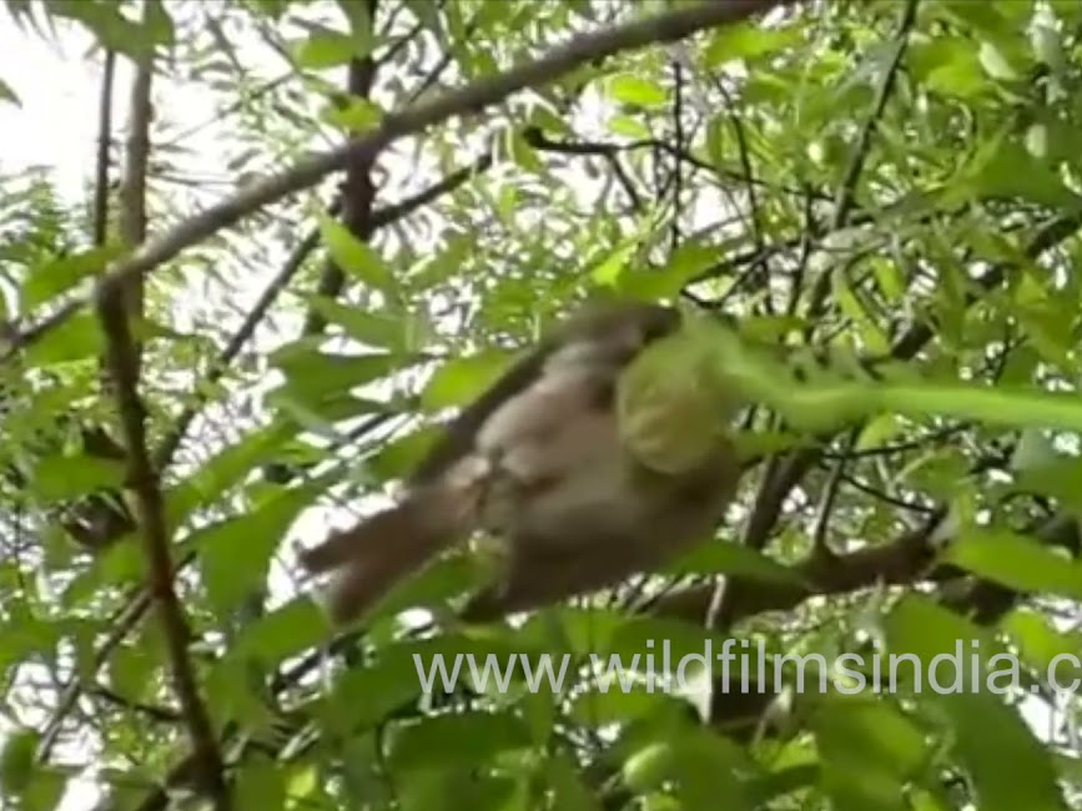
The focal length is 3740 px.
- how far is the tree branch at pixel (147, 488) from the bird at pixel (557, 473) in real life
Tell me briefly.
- The distance is about 1.4 feet.
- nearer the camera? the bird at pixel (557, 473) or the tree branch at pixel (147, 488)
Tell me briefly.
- The bird is closer to the camera.
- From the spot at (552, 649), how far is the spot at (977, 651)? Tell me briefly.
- My estimate is 0.6 feet.
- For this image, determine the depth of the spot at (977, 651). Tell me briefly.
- Maybe 4.8 feet.
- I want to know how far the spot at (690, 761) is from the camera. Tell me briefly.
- 4.7 feet.
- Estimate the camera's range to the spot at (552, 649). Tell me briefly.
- Looks like 4.9 feet.
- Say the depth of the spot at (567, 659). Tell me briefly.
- The spot at (567, 659) sits about 4.9 feet away.
